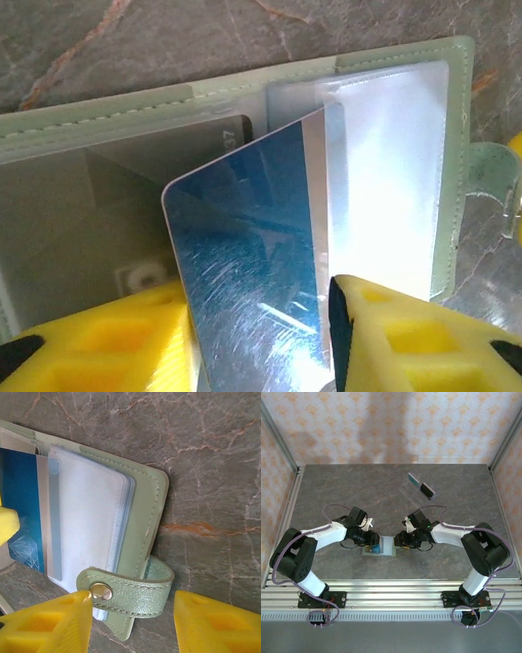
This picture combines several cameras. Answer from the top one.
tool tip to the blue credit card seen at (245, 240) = 1.7 cm
